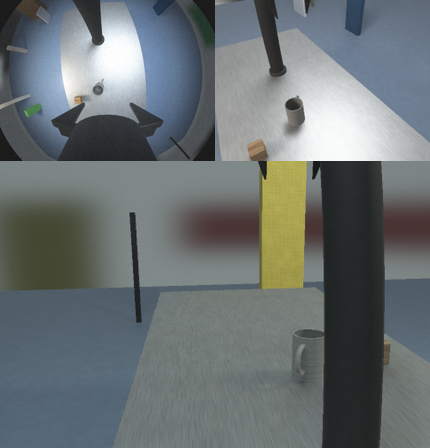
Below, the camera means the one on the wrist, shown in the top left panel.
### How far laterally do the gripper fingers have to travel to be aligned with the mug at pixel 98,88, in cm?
left 6.2 cm

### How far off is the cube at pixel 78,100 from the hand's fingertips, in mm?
405 mm

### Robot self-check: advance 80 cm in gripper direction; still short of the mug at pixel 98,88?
no

